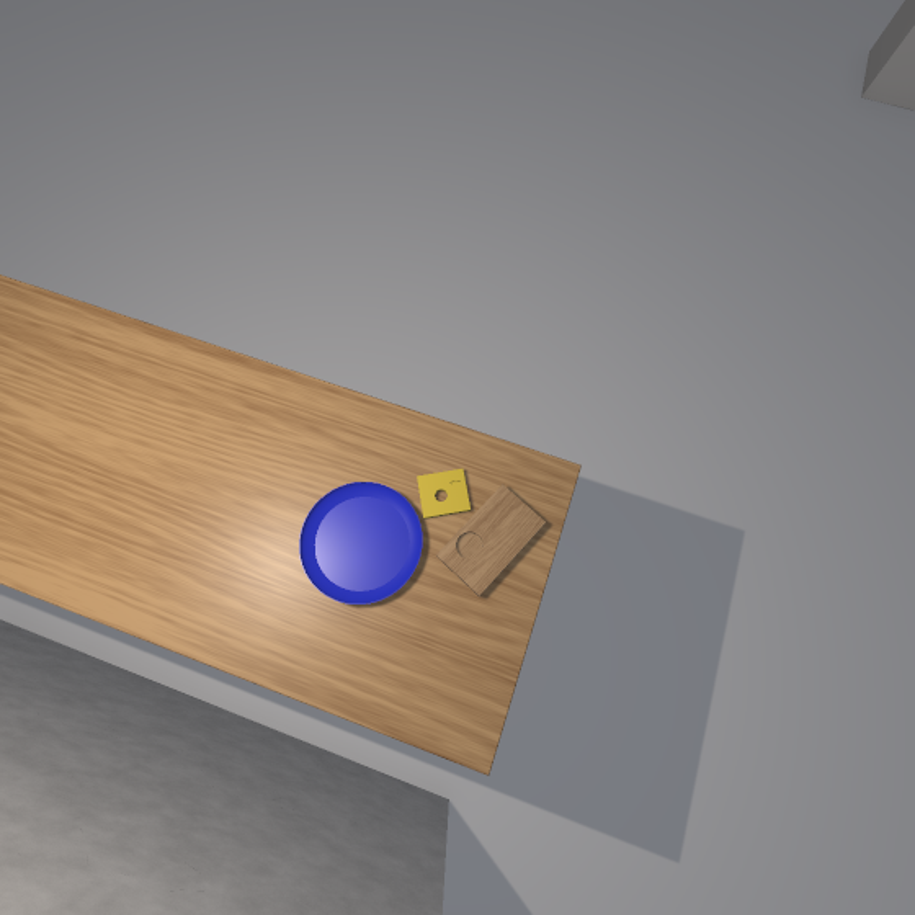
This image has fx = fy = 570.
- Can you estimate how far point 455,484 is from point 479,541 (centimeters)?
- About 11 cm.
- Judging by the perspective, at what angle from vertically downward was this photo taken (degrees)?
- About 18°.
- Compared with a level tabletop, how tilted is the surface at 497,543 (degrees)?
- About 0°.
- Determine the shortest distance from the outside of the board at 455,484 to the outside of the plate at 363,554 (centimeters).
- About 1 cm.
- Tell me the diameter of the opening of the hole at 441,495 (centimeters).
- About 2 cm.
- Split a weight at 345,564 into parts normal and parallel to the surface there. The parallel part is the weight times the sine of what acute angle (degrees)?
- About 0°.
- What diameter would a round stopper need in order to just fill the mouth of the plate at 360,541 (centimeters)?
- About 20 cm.
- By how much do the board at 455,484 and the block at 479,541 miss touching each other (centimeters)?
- About 1 cm.
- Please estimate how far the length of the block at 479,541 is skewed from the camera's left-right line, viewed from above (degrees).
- About 47°.
